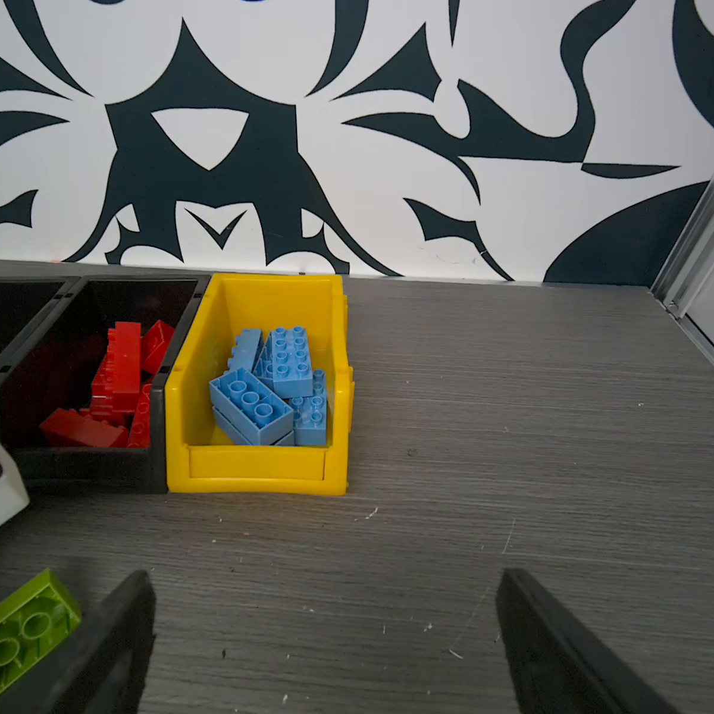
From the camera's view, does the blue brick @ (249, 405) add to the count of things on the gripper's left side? Yes.
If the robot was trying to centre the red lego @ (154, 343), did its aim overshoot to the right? Yes.
